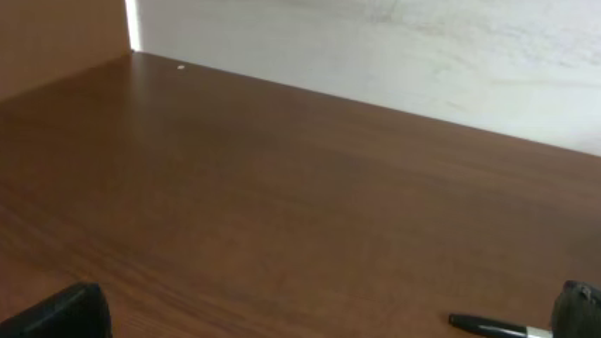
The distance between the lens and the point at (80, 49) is 67 centimetres.
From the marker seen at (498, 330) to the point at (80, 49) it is 64 centimetres.
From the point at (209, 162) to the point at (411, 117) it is 28 centimetres.
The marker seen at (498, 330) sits 31 centimetres from the camera.
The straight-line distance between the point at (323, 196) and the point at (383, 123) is 19 centimetres.
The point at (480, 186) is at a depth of 47 centimetres.
